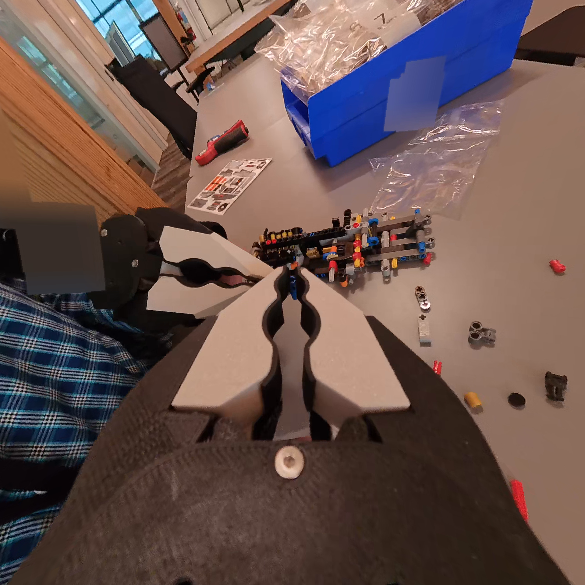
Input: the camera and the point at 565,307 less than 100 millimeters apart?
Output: No.
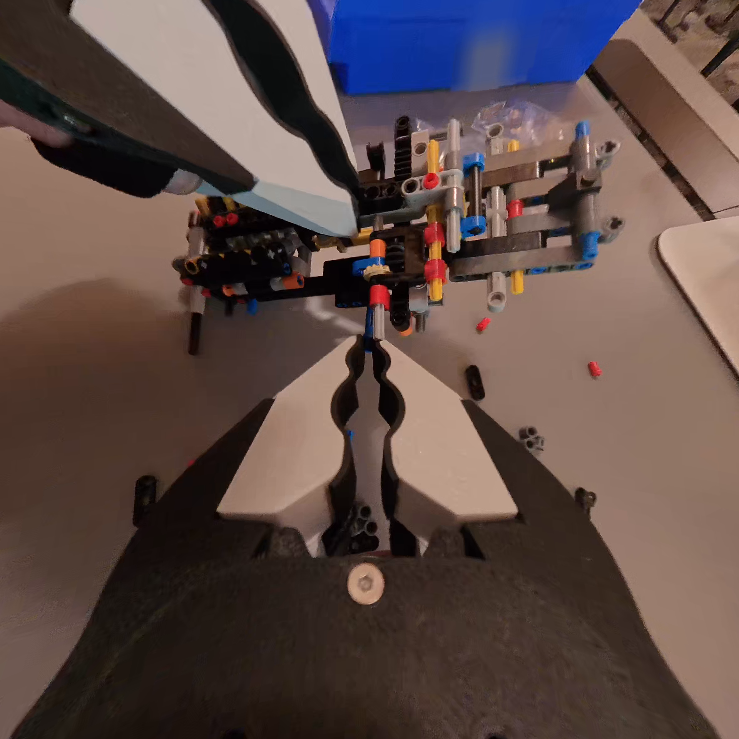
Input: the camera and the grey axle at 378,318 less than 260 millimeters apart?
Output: Yes.
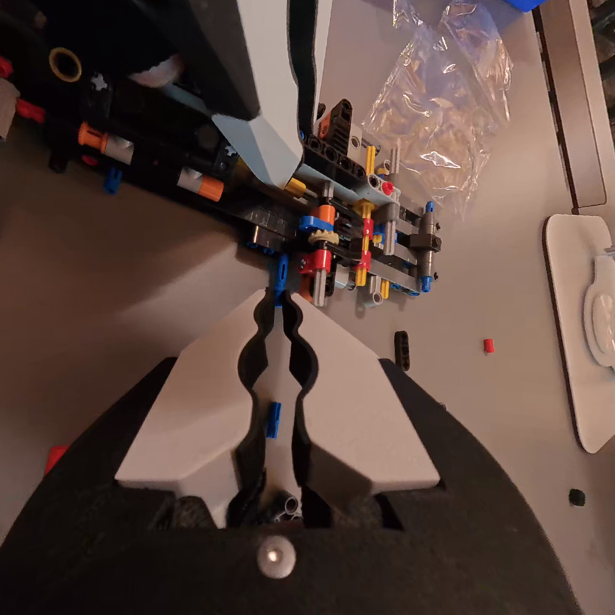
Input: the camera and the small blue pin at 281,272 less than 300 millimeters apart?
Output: Yes.
